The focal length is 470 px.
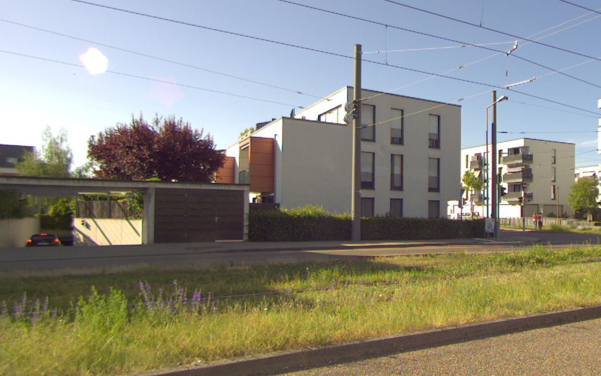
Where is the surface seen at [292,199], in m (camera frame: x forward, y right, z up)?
(27.57, -0.39, -0.65)

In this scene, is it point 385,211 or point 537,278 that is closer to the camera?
point 537,278

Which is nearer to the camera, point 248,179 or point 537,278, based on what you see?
point 537,278

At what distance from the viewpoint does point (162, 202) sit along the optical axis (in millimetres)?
21378

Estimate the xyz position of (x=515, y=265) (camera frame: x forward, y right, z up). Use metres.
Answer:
(11.87, 5.76, -2.00)

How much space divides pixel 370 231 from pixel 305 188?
4972mm

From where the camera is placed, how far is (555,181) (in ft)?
241

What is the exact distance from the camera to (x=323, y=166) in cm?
2837

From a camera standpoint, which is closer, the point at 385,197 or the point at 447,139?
the point at 385,197

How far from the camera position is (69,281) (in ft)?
32.2

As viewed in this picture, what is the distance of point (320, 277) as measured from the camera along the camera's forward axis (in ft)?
32.3

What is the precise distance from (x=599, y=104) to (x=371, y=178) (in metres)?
46.3

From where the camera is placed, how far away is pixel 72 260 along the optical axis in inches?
543

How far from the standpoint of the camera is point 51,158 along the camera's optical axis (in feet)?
184

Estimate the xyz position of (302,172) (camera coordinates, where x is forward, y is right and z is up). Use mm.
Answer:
(27802, 195, 852)

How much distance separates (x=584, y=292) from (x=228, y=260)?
29.3ft

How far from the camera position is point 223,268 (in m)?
12.1

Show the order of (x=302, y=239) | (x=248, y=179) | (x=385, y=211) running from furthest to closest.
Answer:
(x=248, y=179)
(x=385, y=211)
(x=302, y=239)

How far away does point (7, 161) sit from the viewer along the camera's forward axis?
64.4m

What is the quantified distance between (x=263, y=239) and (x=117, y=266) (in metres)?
9.84

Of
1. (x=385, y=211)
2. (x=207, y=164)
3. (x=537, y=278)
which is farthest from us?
(x=207, y=164)

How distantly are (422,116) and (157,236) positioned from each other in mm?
18998

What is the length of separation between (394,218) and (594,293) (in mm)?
18975
